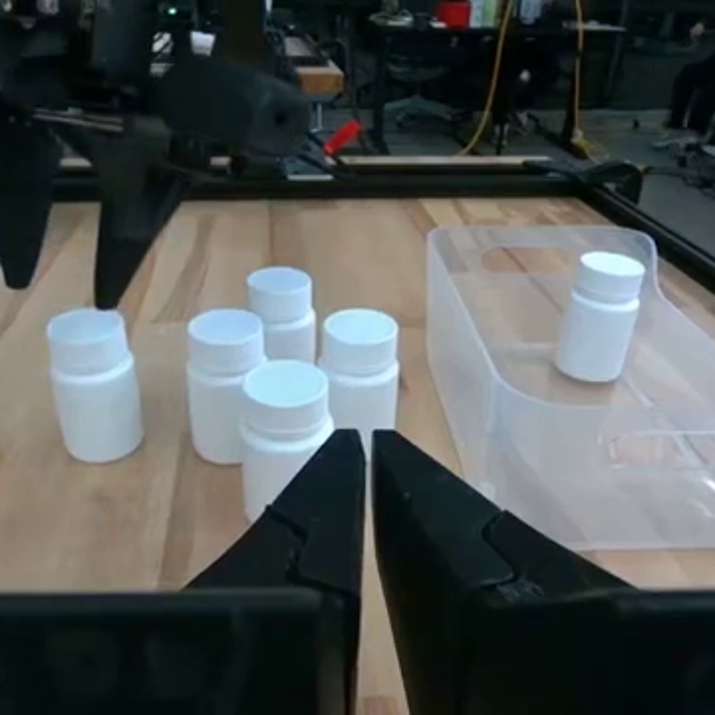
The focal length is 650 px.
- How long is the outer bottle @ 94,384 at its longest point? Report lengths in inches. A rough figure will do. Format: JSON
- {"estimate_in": 3}
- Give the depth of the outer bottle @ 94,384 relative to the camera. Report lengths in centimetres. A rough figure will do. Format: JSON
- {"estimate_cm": 30}
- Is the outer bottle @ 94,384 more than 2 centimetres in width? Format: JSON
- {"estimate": true}
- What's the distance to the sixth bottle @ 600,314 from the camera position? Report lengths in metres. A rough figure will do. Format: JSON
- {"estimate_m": 0.37}
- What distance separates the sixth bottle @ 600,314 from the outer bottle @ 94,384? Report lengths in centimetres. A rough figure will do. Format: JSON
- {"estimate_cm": 27}
